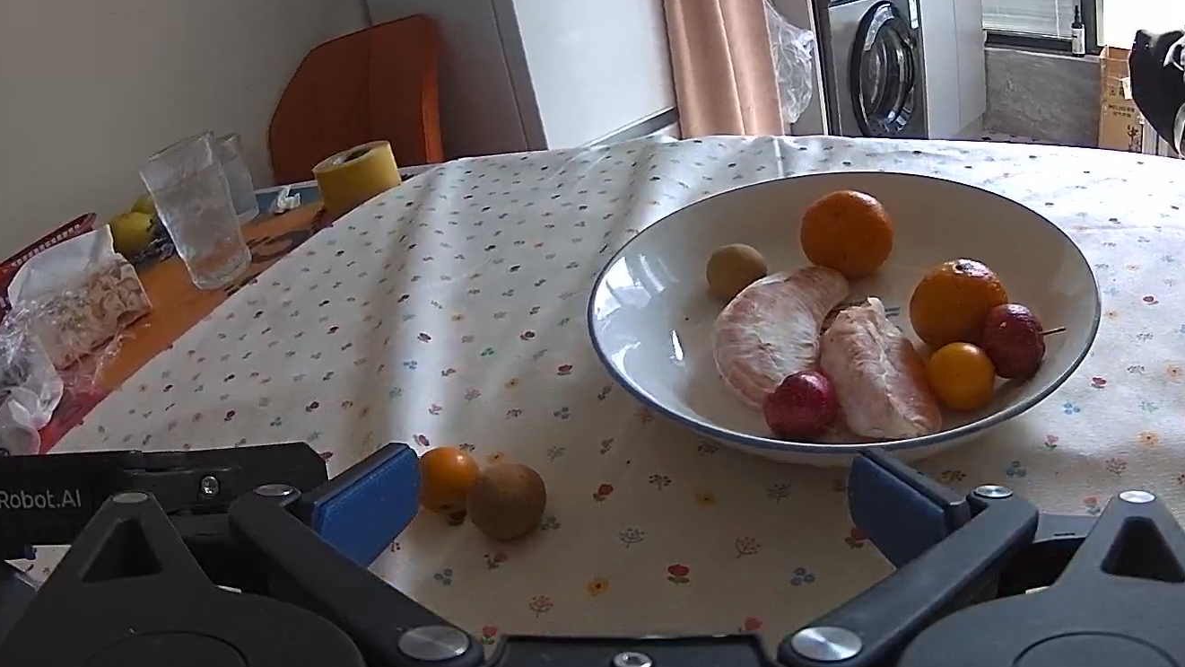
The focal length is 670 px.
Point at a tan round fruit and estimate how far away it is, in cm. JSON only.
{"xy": [736, 269], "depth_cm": 30.3}
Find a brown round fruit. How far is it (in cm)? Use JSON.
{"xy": [507, 501], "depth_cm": 20.8}
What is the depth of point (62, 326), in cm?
40.7
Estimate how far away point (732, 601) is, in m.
0.178
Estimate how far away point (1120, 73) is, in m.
1.750
